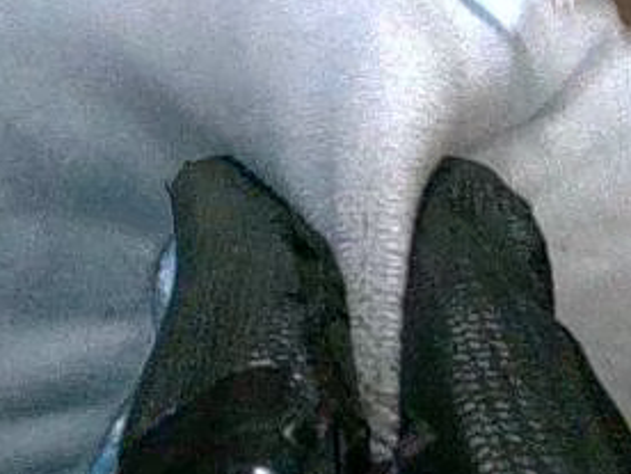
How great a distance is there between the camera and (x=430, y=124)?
0.078 metres

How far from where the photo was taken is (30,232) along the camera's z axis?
0.374 feet

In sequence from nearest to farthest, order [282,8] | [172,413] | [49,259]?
[172,413], [282,8], [49,259]

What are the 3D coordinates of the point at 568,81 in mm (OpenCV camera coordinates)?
(37, -23, 135)

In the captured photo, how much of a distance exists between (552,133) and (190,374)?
81 millimetres

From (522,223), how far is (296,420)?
26 mm

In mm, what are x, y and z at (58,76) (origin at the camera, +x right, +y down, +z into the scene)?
(-32, -20, 111)

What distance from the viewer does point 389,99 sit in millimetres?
78

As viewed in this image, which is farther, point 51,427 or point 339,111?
point 51,427

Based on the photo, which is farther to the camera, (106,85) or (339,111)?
(106,85)

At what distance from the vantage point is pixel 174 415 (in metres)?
0.062

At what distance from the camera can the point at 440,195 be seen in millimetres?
76

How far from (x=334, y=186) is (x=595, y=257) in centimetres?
5.6

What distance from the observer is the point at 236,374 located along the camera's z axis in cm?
6.3

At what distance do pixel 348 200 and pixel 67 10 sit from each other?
56 mm

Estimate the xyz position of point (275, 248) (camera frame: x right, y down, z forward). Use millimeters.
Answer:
(-3, 1, 72)

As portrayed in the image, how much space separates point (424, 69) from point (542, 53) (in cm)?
5.6

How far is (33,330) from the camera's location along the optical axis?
11.6 cm

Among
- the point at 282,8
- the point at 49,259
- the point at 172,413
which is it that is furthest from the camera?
the point at 49,259

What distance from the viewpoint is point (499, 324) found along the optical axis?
0.066 metres

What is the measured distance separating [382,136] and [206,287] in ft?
0.063

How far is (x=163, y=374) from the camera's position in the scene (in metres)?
0.066
